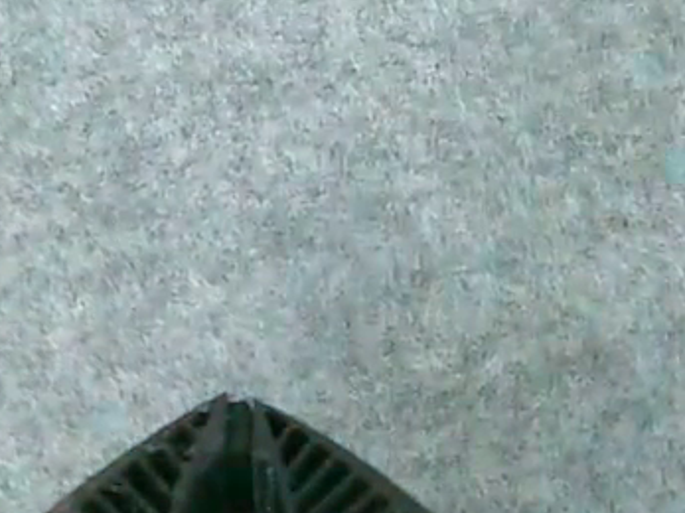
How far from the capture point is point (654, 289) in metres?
0.20

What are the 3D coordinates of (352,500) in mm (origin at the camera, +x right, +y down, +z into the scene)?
(1, 31, 111)

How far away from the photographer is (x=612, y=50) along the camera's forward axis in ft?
0.70

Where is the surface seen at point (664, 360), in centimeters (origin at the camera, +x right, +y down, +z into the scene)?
(6.7, 2.2, 19.3)

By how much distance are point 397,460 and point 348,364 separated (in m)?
0.02

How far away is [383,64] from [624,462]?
0.10 meters

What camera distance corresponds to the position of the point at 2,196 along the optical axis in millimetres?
180

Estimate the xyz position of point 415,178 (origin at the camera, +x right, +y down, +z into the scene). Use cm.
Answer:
(1.5, -1.7, 19.5)

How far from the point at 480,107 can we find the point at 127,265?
8.5 cm

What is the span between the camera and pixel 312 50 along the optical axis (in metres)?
0.20

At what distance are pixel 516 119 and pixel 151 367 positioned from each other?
9.6 centimetres

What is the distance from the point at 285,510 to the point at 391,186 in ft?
0.32

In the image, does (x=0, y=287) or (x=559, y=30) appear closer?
(x=0, y=287)

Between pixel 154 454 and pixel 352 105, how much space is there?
0.10m

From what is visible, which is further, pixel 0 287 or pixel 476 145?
pixel 476 145

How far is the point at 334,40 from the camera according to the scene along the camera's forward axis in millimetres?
202

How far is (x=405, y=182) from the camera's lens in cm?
19.5

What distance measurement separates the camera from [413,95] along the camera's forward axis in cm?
20.1

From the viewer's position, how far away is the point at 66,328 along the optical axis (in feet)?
0.57

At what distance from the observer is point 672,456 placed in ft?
0.62

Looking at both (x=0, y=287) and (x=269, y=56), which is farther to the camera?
(x=269, y=56)
